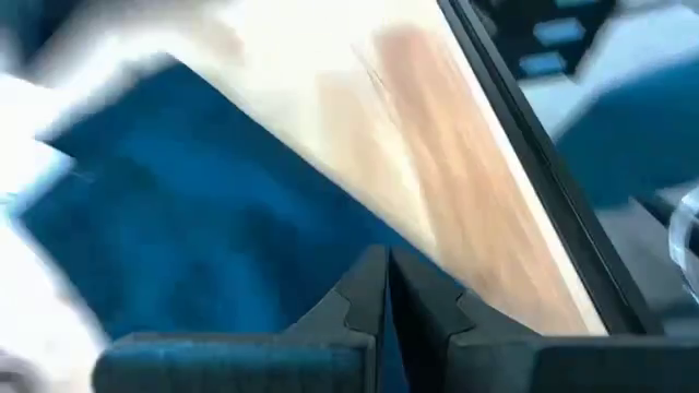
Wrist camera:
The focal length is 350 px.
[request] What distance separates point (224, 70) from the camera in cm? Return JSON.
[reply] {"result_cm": 22.4}
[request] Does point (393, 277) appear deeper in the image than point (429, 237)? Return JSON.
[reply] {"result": false}
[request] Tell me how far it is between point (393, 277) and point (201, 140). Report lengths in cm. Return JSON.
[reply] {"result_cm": 14.9}
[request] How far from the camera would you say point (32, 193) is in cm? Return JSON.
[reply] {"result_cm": 18.9}
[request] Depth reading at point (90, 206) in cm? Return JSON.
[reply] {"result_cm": 18.1}
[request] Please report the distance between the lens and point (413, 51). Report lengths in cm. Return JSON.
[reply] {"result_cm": 22.1}
